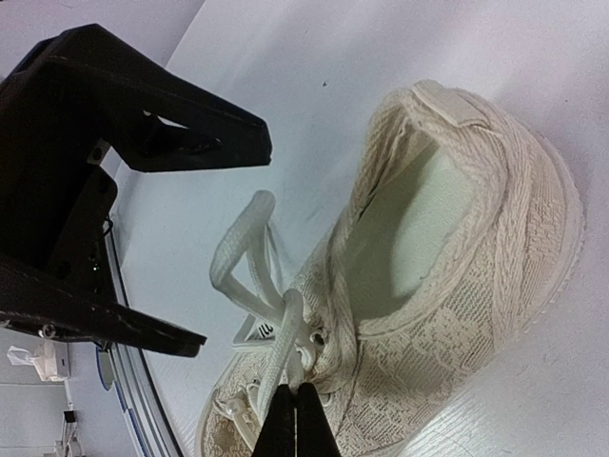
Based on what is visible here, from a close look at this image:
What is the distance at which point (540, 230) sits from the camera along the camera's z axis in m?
0.063

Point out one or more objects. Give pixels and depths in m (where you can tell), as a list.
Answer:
- white lace strand [284,348]
- shoe [477,248]: 0.064 m

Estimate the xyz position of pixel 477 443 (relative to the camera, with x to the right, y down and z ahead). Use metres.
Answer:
(0.079, 0.094, 0.108)

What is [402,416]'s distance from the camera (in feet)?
0.268

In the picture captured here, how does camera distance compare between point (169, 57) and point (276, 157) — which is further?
point (169, 57)

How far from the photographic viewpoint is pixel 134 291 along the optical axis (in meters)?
0.362

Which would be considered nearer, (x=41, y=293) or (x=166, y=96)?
(x=41, y=293)

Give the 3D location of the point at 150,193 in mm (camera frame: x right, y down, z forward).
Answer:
(-175, -42, 364)

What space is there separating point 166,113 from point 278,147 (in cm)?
13.5

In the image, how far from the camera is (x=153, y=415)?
279 mm

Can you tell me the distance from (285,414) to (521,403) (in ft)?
0.335

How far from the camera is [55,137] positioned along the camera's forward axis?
8.8 centimetres

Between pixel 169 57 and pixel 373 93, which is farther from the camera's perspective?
pixel 169 57

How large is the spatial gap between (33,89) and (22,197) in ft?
0.112

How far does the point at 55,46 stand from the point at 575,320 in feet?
0.712

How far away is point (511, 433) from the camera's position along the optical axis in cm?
9.9

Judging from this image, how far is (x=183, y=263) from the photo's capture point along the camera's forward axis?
286 millimetres

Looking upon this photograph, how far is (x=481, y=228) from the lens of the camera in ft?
0.192
